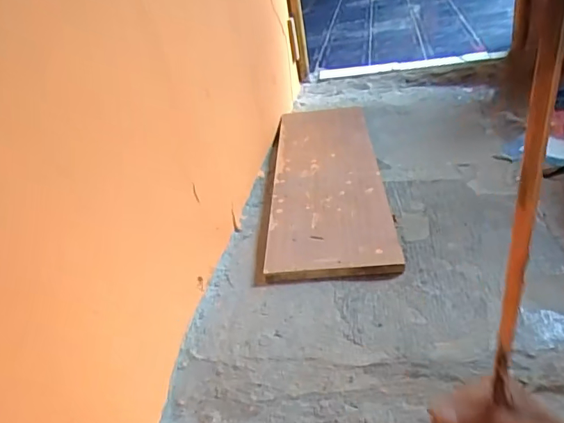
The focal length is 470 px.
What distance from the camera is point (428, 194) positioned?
40.24 inches

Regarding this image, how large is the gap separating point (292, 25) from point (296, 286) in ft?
3.454

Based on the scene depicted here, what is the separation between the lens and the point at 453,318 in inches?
27.86

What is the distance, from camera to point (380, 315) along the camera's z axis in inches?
28.82

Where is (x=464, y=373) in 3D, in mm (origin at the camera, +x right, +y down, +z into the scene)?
(246, 219, 637)

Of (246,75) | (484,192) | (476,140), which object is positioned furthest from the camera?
(246,75)

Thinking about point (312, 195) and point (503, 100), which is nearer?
point (312, 195)

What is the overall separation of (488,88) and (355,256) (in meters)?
1.087

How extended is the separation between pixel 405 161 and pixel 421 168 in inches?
1.98

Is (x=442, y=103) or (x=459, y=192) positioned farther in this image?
(x=442, y=103)

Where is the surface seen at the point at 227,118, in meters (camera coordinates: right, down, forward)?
(-0.169, -0.289, 1.477)

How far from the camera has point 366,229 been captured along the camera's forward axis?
0.895 m

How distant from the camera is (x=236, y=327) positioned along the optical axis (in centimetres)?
73.9

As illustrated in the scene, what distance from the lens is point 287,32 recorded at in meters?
1.512

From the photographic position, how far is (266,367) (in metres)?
0.675

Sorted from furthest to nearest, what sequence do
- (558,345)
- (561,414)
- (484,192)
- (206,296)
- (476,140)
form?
(476,140)
(484,192)
(206,296)
(558,345)
(561,414)

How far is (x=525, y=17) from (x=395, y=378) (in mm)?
1609

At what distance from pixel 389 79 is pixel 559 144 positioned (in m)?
0.686

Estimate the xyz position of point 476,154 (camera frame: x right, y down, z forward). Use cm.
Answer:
(47.9, -14.1, 116.1)

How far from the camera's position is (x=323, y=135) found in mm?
1262

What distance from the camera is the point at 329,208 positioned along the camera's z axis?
3.154ft

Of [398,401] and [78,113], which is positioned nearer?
[398,401]

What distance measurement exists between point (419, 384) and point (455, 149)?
29.14 inches
